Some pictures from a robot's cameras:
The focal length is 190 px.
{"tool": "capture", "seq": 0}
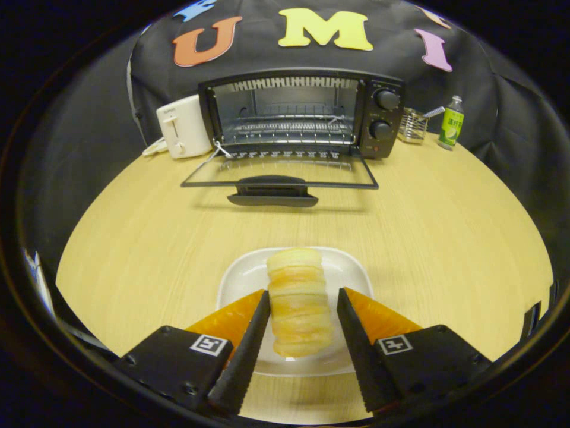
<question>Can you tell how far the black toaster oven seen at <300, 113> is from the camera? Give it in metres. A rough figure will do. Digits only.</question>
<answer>0.44</answer>
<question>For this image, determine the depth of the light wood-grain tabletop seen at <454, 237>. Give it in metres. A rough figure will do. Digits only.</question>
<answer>0.18</answer>
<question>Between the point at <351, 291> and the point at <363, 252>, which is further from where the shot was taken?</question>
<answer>point at <363, 252></answer>
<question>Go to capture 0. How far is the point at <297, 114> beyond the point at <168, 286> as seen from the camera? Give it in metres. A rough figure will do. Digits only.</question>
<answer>0.26</answer>
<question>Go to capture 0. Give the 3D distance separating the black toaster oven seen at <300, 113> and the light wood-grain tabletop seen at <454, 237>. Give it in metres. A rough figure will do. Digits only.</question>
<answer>0.46</answer>
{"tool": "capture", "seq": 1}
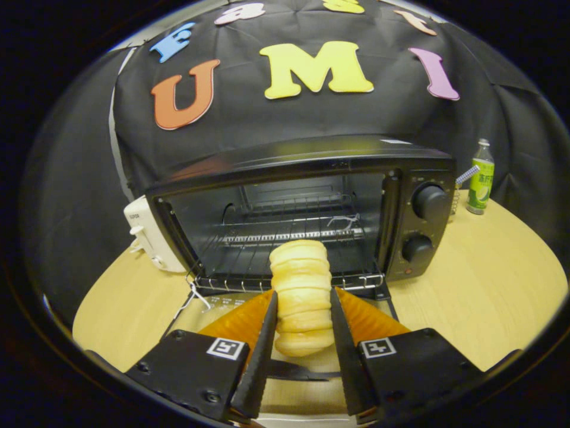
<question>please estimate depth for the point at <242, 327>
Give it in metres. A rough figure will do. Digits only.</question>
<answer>0.09</answer>
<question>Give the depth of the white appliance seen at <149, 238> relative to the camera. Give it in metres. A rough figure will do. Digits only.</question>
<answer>0.27</answer>
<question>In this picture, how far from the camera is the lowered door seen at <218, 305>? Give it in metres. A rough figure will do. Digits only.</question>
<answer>0.23</answer>
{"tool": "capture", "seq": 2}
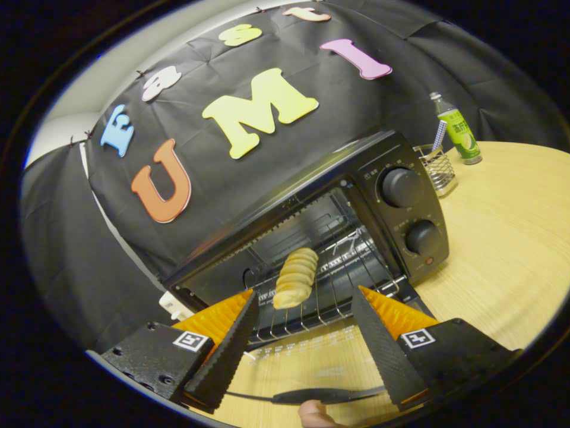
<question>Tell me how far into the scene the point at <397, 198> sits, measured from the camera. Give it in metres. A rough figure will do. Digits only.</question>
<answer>0.13</answer>
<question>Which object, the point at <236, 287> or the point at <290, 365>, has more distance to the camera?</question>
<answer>point at <236, 287></answer>
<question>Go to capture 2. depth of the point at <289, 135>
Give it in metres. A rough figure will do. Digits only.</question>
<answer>0.55</answer>
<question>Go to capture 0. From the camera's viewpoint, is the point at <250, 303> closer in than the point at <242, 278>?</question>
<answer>yes</answer>
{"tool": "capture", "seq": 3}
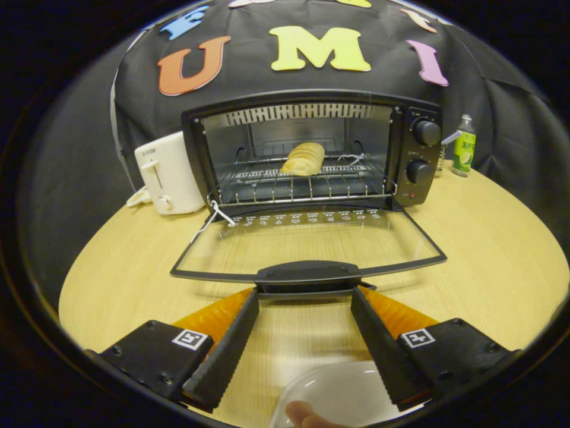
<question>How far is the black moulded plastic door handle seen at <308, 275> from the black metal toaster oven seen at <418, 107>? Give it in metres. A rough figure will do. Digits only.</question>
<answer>0.24</answer>
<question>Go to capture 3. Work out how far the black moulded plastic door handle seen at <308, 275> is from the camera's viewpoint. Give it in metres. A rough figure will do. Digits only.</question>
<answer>0.14</answer>
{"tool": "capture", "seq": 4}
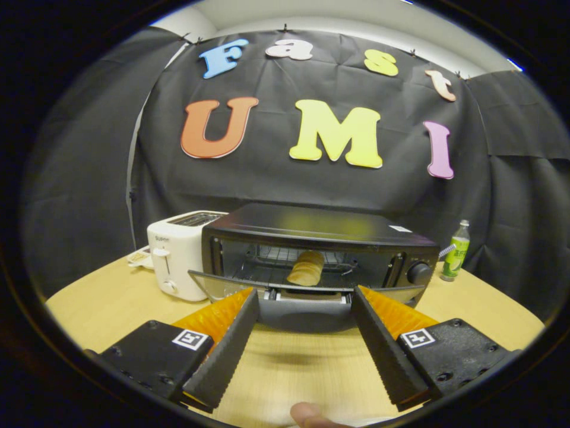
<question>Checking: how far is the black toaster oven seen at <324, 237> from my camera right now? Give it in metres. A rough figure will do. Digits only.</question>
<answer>0.22</answer>
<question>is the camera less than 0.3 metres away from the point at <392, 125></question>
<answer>no</answer>
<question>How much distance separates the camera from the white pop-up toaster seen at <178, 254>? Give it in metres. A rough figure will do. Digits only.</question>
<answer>0.28</answer>
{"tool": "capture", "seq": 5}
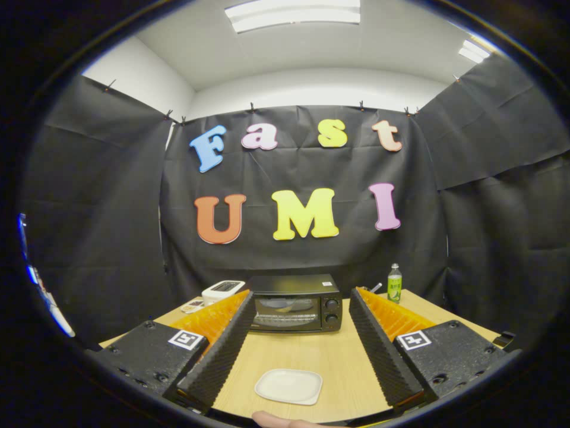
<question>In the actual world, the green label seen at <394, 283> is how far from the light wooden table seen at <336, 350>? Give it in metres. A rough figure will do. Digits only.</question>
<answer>0.40</answer>
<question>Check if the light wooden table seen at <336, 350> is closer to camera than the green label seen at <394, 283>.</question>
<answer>yes</answer>
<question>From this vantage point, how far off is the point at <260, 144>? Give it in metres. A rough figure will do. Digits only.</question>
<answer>1.16</answer>
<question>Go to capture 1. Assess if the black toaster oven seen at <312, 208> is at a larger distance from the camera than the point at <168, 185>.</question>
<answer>yes</answer>
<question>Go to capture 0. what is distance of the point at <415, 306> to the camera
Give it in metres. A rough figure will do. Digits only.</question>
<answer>0.14</answer>
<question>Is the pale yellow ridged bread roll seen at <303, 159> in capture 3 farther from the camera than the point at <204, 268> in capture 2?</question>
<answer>yes</answer>
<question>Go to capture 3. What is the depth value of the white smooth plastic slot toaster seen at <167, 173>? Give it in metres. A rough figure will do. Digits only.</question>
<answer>0.26</answer>
